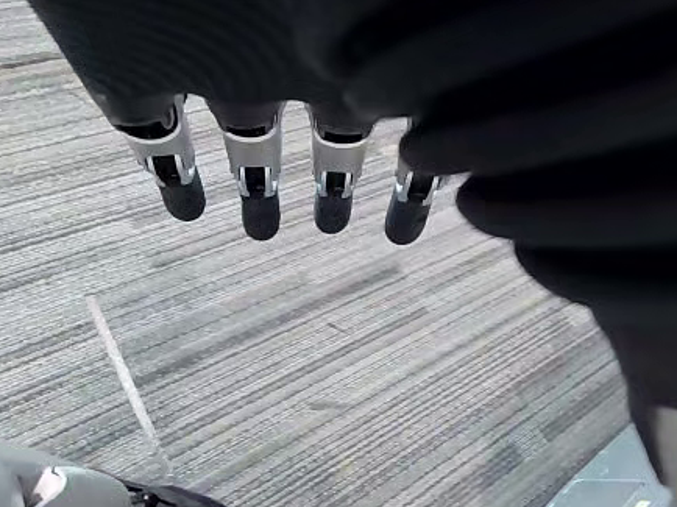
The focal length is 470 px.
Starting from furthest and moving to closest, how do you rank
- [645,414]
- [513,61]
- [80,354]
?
[80,354] → [645,414] → [513,61]

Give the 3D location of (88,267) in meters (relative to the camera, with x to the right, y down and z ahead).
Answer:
(-0.293, 0.017, 0.565)

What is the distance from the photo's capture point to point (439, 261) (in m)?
0.691

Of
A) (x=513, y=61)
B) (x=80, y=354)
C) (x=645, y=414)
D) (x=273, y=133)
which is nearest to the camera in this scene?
(x=513, y=61)

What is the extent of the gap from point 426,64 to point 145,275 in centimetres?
57.9

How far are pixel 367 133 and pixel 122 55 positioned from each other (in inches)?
2.42

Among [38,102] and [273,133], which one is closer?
[273,133]

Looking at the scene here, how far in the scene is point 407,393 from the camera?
611mm

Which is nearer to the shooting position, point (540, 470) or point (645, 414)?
point (645, 414)

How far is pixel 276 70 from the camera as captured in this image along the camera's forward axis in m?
0.070

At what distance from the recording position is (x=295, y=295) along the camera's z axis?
616 mm

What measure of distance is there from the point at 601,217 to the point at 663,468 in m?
0.062

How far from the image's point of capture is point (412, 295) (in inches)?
25.99

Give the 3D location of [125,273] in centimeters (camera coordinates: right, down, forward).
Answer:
(-25.4, 2.5, 57.3)

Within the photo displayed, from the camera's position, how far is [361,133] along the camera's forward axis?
115 mm

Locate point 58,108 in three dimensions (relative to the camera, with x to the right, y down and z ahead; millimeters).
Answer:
(-355, -184, 618)

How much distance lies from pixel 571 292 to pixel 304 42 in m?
0.051

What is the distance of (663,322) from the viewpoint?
60mm

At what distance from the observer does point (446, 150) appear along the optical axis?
0.063 m

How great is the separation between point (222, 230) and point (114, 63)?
0.562m

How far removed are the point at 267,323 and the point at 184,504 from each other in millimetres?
215

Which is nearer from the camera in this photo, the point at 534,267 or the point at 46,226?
the point at 534,267

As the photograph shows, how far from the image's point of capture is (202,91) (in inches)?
3.03
